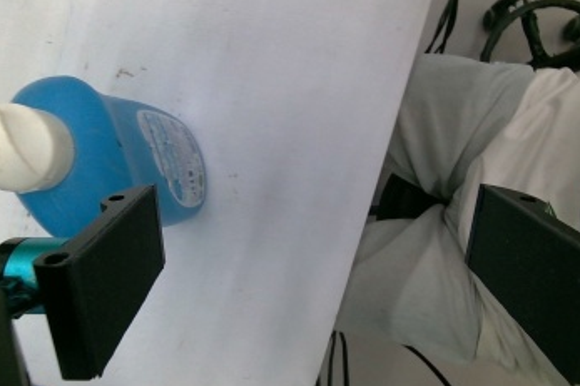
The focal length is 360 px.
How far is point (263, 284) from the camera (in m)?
0.325
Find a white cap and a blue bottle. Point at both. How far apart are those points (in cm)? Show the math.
White cap: at (17, 139), depth ≈ 12.6 cm
Blue bottle: at (72, 144), depth ≈ 14.6 cm
Difference across the image ≈ 0.8 cm
Depth difference = 14.6 − 12.6 = 2.0 cm
Straight-line distance = √(difference across the image² + depth difference²) = √(0.8² + 2.0²) = 2.2 cm
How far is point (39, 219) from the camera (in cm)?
15.8
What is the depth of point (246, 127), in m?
0.318
